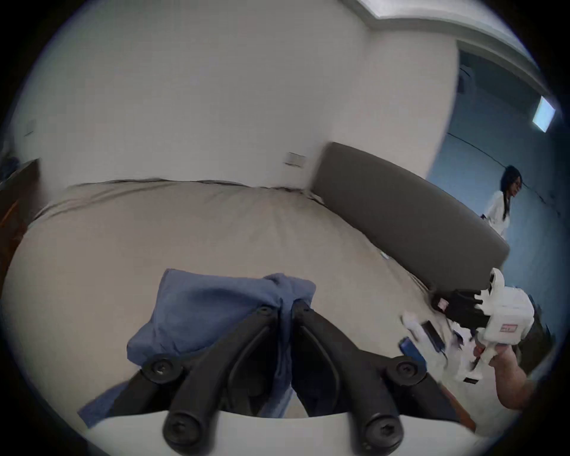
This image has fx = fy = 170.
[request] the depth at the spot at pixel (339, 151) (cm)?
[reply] Approx. 117.1 cm.
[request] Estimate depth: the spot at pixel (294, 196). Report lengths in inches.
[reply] Approx. 49.7 in.
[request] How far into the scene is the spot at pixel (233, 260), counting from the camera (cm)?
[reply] Approx. 52.6 cm.
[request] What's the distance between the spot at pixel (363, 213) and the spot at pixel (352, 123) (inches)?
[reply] Approx. 29.3 in.
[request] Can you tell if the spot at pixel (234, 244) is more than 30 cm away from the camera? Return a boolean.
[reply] True
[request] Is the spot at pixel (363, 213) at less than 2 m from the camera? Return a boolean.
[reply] True
